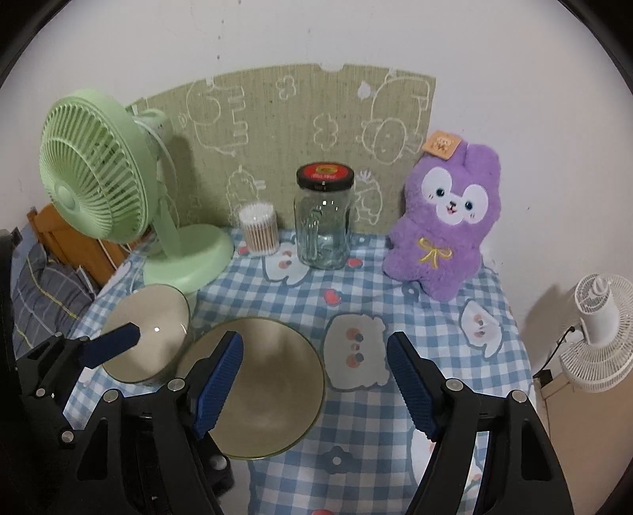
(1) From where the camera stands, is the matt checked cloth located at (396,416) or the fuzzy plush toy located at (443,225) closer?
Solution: It looks like the matt checked cloth is nearer.
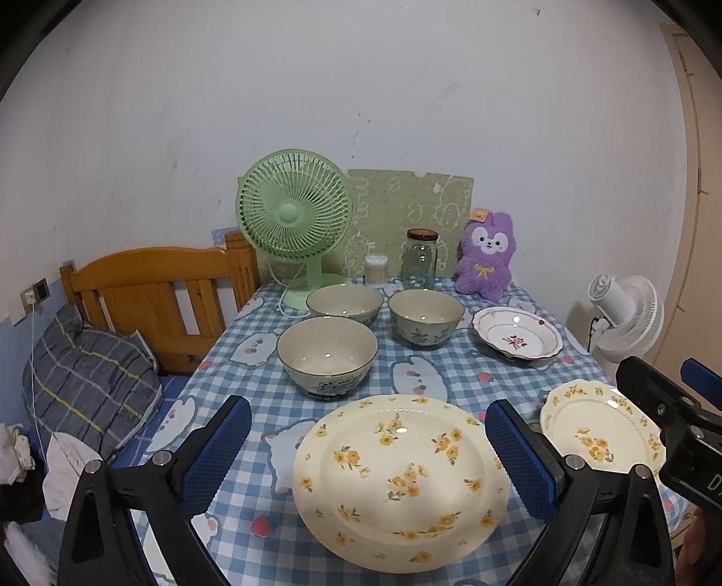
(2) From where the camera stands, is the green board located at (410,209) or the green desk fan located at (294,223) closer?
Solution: It looks like the green desk fan is nearer.
